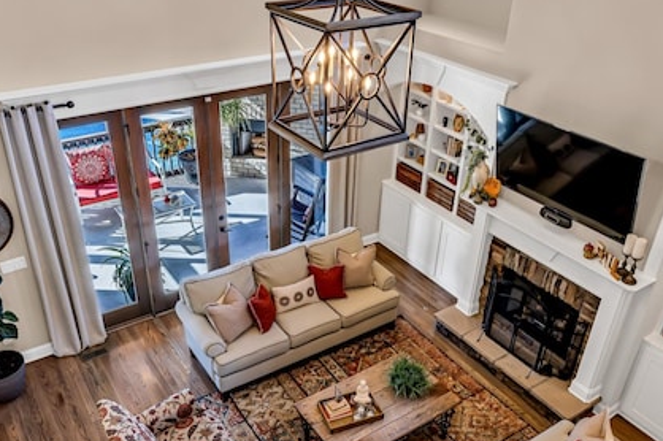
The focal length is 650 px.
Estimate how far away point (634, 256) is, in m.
5.082
